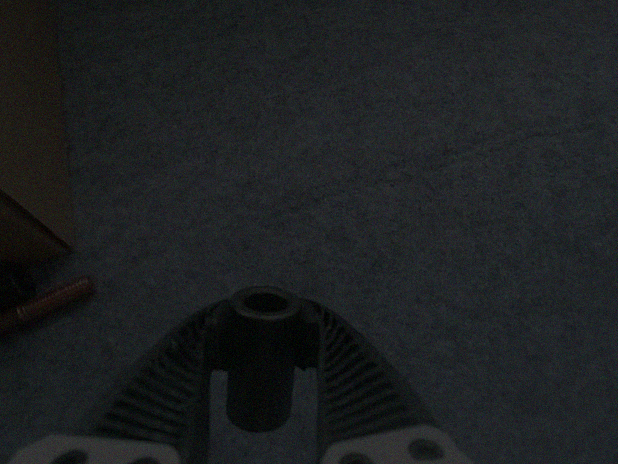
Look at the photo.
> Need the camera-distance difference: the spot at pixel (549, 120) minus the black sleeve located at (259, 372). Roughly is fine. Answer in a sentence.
I'd say 109mm.
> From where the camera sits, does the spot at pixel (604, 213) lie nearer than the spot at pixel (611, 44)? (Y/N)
Y
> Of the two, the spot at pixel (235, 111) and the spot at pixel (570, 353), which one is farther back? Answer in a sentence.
The more distant is the spot at pixel (235, 111).
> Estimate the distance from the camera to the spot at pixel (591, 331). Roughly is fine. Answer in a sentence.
That's 171mm.
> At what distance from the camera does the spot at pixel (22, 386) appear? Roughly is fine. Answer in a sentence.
I'd estimate 178mm.
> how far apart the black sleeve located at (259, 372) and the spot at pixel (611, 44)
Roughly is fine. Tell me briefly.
Best guess: 262mm.
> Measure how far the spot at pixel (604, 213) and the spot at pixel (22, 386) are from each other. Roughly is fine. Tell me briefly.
Just about 256mm.
